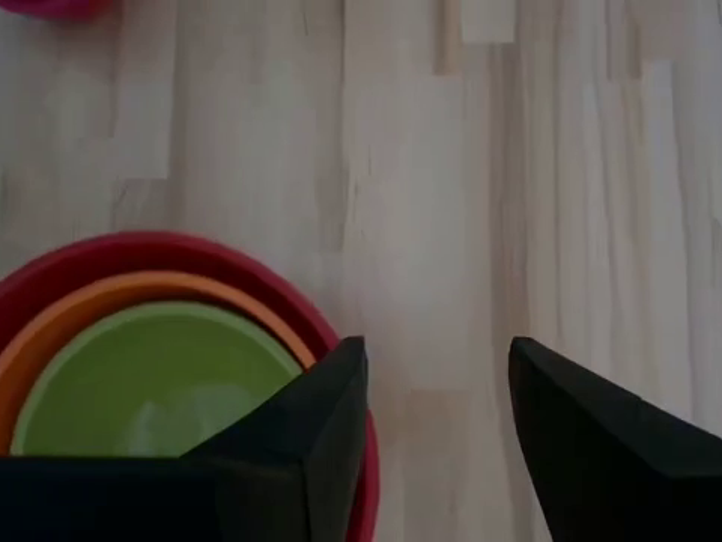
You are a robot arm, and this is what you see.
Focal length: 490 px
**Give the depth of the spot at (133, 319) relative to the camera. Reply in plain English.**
11.6 inches, roughly.

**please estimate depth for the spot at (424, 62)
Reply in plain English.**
15.1 inches or so.

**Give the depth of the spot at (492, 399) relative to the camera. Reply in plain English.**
It's roughly 13.8 inches from the lens.

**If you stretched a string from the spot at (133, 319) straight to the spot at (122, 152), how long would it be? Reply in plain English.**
Just about 6.8 inches.

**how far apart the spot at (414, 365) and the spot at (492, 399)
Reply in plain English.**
Roughly 2.5 inches in a straight line.

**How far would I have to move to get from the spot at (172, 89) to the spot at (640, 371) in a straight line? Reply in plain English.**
My estimate is 16.7 inches.

